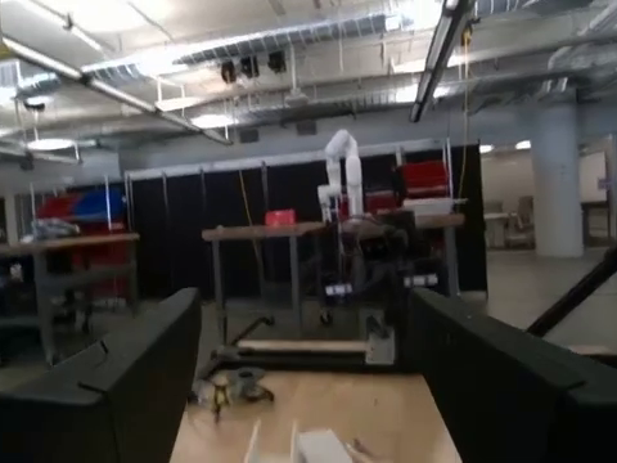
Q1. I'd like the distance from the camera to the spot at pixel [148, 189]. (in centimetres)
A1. Estimated at 477 cm.

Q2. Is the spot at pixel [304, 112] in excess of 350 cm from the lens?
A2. Yes

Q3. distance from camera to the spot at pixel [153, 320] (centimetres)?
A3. Close to 8 cm.

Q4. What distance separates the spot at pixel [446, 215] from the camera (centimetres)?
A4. Somewhere near 275 cm.

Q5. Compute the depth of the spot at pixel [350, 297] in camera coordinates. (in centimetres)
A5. Somewhere near 64 cm.

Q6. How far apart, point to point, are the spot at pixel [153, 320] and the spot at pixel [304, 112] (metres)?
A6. It comes to 5.49 m.

